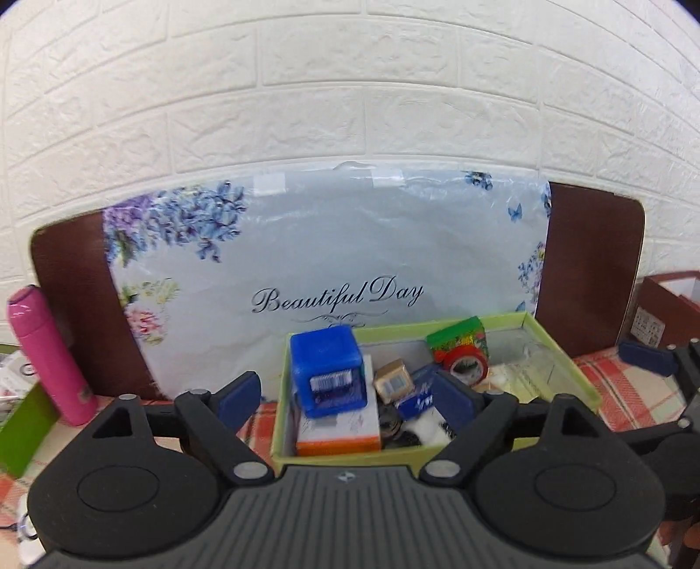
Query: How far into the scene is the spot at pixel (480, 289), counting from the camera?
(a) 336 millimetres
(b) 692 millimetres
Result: (a)
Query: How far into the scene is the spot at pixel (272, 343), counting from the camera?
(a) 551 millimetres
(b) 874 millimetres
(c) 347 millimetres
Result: (c)
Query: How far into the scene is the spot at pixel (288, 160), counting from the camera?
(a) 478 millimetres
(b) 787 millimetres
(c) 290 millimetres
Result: (c)
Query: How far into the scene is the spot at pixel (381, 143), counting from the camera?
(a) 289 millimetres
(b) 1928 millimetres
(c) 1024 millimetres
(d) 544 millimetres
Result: (a)
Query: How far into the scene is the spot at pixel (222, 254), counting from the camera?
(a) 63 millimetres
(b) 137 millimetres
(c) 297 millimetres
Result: (c)
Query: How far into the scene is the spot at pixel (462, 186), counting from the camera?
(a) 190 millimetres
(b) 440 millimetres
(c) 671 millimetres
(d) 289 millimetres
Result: (d)
